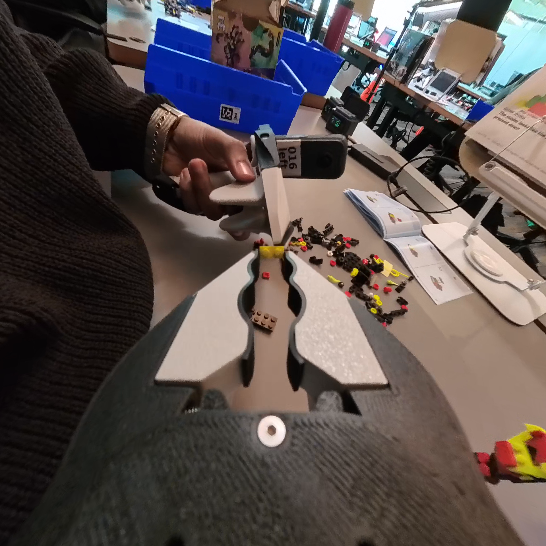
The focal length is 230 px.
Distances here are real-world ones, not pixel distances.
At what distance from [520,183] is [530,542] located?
0.38m

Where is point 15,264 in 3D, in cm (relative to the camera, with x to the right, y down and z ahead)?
(-14.3, -0.5, 12.7)

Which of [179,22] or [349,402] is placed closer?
[349,402]

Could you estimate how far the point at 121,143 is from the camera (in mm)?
227

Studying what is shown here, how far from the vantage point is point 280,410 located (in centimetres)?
19.5

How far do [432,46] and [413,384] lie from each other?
2.51m

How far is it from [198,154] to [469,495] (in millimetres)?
266

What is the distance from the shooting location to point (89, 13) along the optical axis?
67.1cm

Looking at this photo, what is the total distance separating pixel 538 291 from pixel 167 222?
65.8 centimetres

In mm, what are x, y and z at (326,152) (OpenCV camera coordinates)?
(59, -131, 249)

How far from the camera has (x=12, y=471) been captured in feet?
0.35

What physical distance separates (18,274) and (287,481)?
17.2cm

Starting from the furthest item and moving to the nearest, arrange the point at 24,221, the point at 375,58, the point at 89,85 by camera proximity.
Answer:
the point at 375,58 > the point at 89,85 > the point at 24,221

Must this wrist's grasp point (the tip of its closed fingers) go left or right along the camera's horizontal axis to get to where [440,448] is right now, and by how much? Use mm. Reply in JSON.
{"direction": "right", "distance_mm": 37}

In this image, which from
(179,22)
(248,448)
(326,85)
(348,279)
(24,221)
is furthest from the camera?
(179,22)

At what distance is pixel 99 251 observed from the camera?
17.3 cm

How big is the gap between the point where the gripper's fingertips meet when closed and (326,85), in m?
0.86

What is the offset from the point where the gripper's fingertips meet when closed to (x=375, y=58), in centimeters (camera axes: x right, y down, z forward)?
(83.7, -174.5, 172.4)

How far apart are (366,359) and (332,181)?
474 millimetres

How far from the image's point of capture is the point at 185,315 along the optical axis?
0.09 meters

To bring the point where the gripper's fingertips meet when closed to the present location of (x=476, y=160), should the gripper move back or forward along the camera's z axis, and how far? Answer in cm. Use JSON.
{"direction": "forward", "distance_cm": 21.1}

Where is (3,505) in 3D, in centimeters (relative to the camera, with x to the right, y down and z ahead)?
(-11.7, 10.1, 10.0)

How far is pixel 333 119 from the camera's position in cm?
64.2

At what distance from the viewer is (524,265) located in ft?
1.61

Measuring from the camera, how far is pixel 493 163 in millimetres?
335

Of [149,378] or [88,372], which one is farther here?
[88,372]
